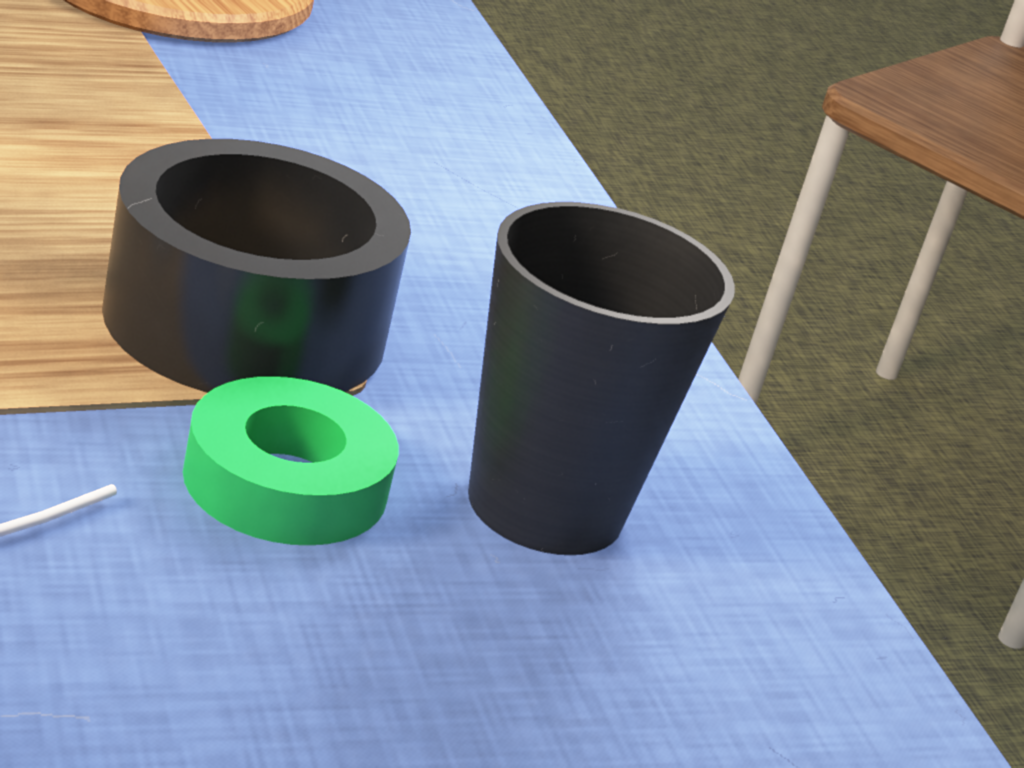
Compare the depth of pixel <209, 23> and pixel <937, 724>; which is closer to the camera? Use a full sentence. Looking at pixel <209, 23> and pixel <937, 724>, what sits nearer the lens is pixel <937, 724>.
Guess how far the cup seen at <585, 368> is from the lens. Report lengths in millimeters. Use a full sentence. Relative to the camera, the cup seen at <585, 368> sits at a depth of 578 mm.
Check whether the distance from the camera to pixel <806, 307> exceeds 4000 mm. Return a boolean. False
